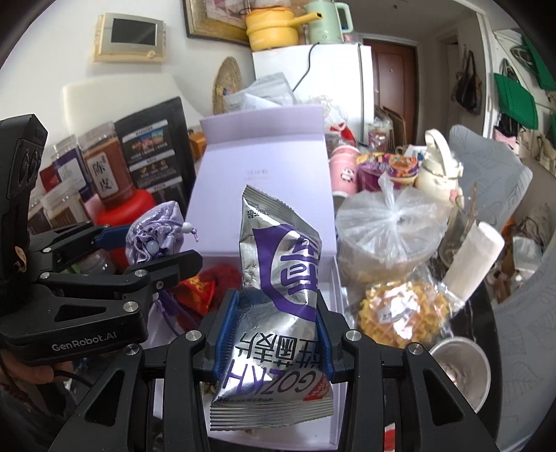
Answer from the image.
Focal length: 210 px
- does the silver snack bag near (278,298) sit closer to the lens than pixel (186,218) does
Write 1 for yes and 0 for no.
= 1
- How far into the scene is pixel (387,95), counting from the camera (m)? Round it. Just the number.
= 2.54
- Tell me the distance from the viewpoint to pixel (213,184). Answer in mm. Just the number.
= 332
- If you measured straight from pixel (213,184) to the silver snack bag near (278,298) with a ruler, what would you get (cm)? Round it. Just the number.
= 28
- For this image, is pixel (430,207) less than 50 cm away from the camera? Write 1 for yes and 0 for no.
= 1
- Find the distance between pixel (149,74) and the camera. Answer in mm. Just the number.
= 378
